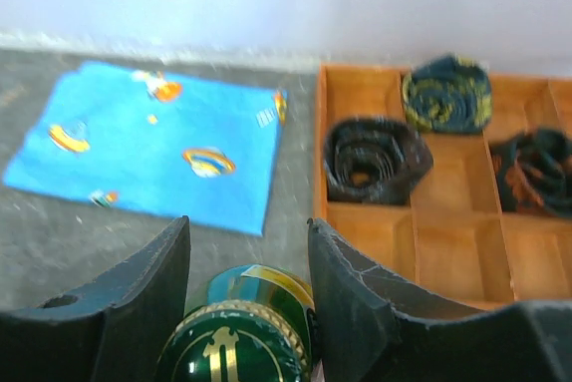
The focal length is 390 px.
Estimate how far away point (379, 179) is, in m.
0.395
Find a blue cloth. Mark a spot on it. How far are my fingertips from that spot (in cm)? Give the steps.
Where the fingertips would meet: pixel (250, 230), depth ~ 14.9 cm
Blue cloth: pixel (187, 150), depth ~ 43.6 cm
Forward = object depth - fingertip depth = 43.6 - 14.9 = 28.7 cm
Right of the fingertips ~ -7.3 cm
Down from the fingertips ~ -5.8 cm
Distance = sqrt(forward**2 + right**2 + down**2) = sqrt(28.7**2 + (-7.3)**2 + (-5.8)**2) = 30.2 cm
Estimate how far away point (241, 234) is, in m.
0.407
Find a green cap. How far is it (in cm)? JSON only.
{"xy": [233, 365], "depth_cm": 9.5}
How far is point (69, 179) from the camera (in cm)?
42.4
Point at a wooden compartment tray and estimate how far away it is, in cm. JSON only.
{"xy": [484, 257], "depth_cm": 38.4}
